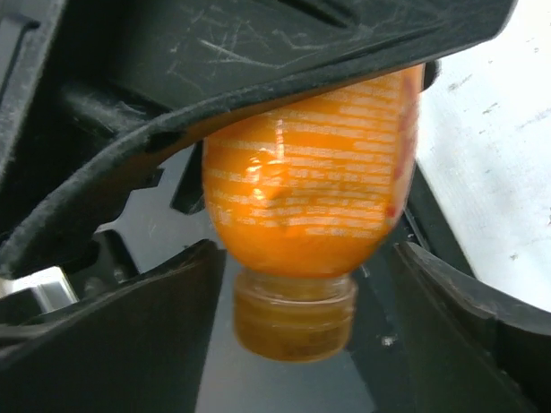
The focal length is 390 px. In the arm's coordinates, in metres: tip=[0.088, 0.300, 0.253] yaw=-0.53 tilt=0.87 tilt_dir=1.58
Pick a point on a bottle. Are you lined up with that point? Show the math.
Bottle: at (309, 164)
Going straight down, the gripper lands at: (305, 245)
Gap right in the picture ≈ 0.026 m
Gap up in the picture ≈ 0.034 m
Picture right, in the arm's axes = (cos(yaw), sin(yaw)) = (cos(-0.53), sin(-0.53)) = (0.863, -0.506)
Picture up, in the arm's axes = (-sin(yaw), cos(yaw)) = (0.506, 0.863)
Move = gap right × picture right + gap up × picture up = 0.026 × (0.863, -0.506) + 0.034 × (0.506, 0.863) = (0.040, 0.016) m
Target = tip + move = (0.088, 0.300) + (0.040, 0.016) = (0.128, 0.316) m
Length of the move = √(0.040² + 0.016²) = 0.043 m
Lined up (within 0.02 m)? 0.043 ≥ 0.02, so no
